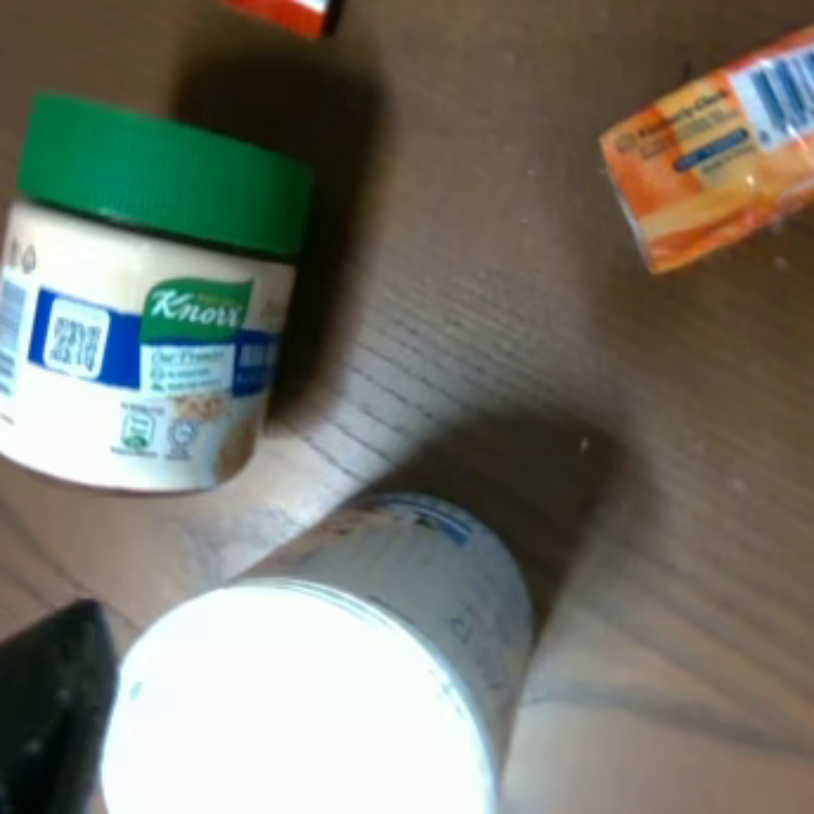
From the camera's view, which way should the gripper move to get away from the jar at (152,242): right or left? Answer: right
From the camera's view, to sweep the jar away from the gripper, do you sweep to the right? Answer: no
